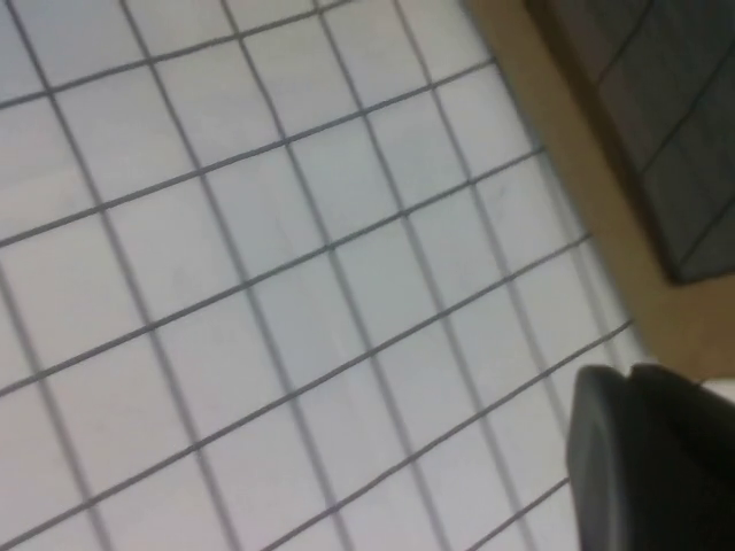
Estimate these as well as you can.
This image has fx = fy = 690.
Which sits closer to the camera, the spot at x=618, y=460 or the spot at x=40, y=465, in this frame?
Answer: The spot at x=618, y=460 is closer.
Checking: how far is the spot at x=23, y=51 from my camera right now (metres)?
Answer: Roughly 0.267 m.
How much more depth does the spot at x=546, y=423 have than the spot at x=64, y=87 (metres)?
Answer: My estimate is 0.057 m.
What's the camera depth reading for the spot at x=102, y=74 (metres)?
Answer: Around 0.276 m.
